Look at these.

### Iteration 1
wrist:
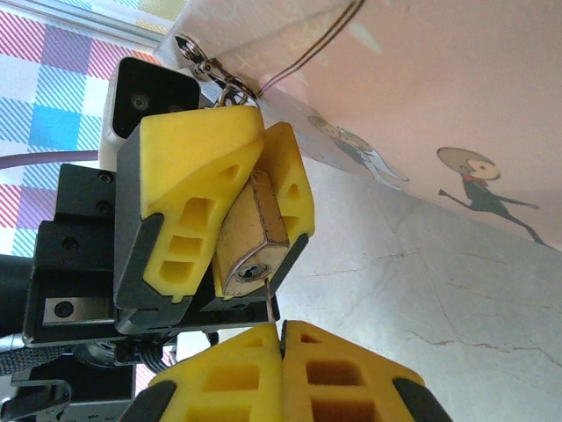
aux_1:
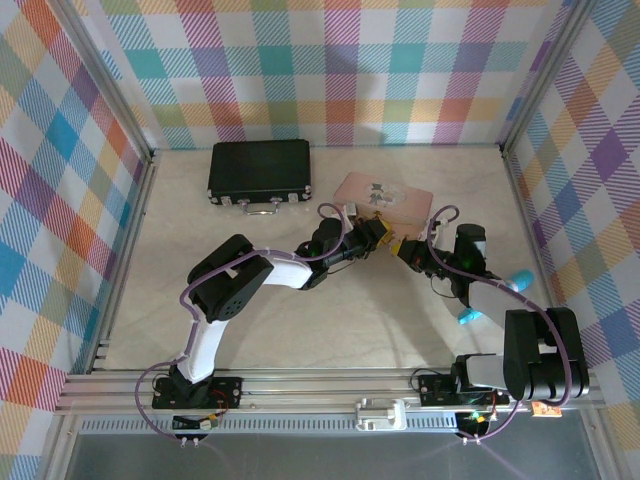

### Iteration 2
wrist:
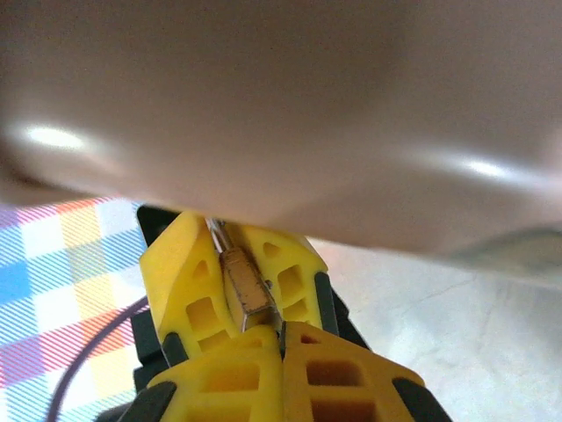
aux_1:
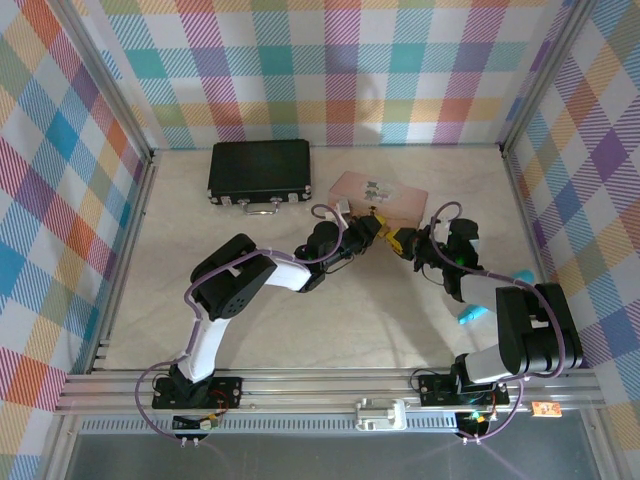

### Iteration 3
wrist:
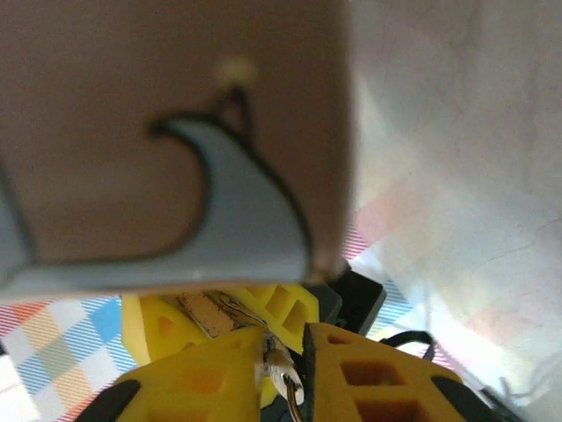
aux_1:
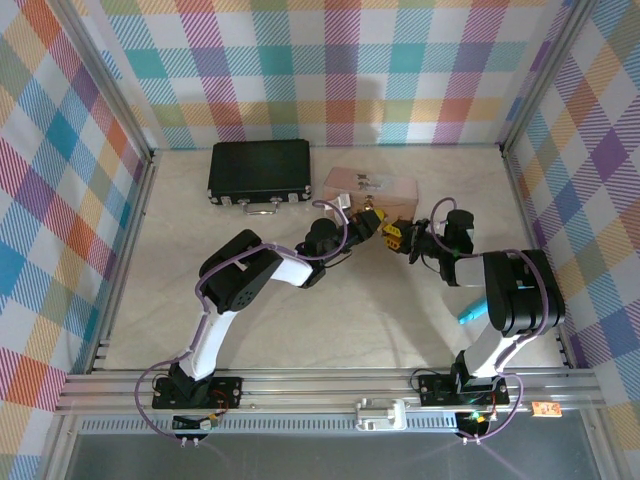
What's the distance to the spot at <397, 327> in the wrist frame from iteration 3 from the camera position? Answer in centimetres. It's about 80.2 centimeters away.
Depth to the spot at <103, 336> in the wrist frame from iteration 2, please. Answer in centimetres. Around 77.1 centimeters.
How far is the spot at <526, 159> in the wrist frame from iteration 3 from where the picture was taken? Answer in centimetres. 13.9 centimeters.
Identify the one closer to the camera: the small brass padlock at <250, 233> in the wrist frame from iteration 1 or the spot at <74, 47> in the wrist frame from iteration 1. The small brass padlock at <250, 233> in the wrist frame from iteration 1 is nearer.
